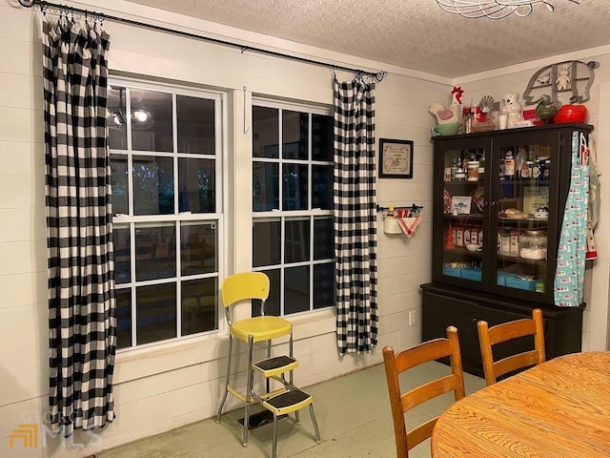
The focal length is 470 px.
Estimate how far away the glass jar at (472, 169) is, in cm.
375.5
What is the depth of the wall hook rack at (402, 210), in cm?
389.6
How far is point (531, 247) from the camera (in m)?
3.420
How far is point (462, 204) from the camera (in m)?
3.883
